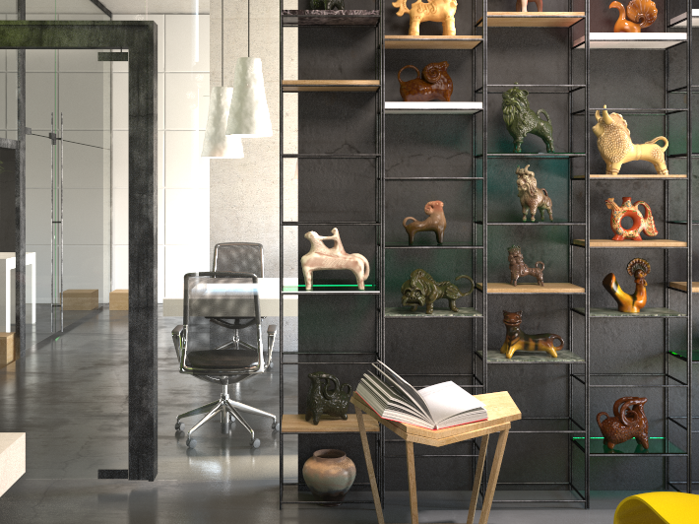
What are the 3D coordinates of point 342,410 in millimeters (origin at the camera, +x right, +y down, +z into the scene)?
(-38, 732, 4408)

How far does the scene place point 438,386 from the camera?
4.12 m

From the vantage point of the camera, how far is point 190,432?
15.1ft

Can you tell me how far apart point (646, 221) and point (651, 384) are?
868 mm

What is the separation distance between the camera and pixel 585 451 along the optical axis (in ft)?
14.3

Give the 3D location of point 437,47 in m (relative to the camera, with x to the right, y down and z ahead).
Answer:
(0.45, -1.09, 4.39)

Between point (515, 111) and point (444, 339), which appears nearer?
point (515, 111)

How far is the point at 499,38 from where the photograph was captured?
444cm

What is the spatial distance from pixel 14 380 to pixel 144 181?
4.09 feet

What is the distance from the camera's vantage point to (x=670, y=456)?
4669mm

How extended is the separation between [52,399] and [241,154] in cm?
162

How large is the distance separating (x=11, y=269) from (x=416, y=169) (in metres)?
2.18

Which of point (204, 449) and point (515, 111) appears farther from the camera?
point (204, 449)

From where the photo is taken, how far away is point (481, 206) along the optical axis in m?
4.51

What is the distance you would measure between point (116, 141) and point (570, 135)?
2.36 m

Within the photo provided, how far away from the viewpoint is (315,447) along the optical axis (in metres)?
4.58

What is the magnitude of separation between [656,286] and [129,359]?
2758 millimetres

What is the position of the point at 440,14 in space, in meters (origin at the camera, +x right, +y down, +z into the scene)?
(0.45, -1.22, 4.24)

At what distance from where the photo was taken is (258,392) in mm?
4606

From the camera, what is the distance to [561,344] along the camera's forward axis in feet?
14.5
